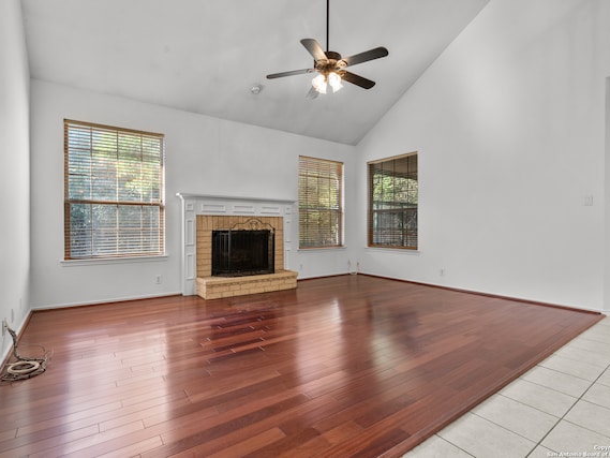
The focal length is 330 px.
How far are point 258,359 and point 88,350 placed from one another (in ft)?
5.14

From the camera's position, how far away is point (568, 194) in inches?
175

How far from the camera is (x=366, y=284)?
613 cm

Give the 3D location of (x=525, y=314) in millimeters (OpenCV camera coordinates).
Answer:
(2710, 1056, 4162)

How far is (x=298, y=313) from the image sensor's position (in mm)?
4155

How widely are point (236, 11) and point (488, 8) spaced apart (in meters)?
3.92

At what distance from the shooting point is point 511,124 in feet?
16.2

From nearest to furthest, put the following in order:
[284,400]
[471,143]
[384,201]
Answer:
[284,400] → [471,143] → [384,201]

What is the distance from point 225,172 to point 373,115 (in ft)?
10.6

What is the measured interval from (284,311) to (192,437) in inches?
101

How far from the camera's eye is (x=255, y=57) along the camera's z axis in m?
4.72

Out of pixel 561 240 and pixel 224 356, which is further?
pixel 561 240

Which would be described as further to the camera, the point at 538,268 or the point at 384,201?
the point at 384,201

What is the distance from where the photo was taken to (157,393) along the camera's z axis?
7.08ft

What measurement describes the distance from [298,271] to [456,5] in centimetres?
497

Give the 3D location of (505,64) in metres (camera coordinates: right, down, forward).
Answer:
(2.98, -2.45, 5.04)

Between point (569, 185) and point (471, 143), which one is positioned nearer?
point (569, 185)

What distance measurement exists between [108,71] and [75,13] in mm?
767

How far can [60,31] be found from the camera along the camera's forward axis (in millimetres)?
3687

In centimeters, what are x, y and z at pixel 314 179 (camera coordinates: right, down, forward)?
(19, -103, 694)

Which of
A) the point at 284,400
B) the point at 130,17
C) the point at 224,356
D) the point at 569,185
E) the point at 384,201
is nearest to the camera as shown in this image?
the point at 284,400

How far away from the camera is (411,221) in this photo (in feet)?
21.2

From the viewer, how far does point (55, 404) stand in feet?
6.62
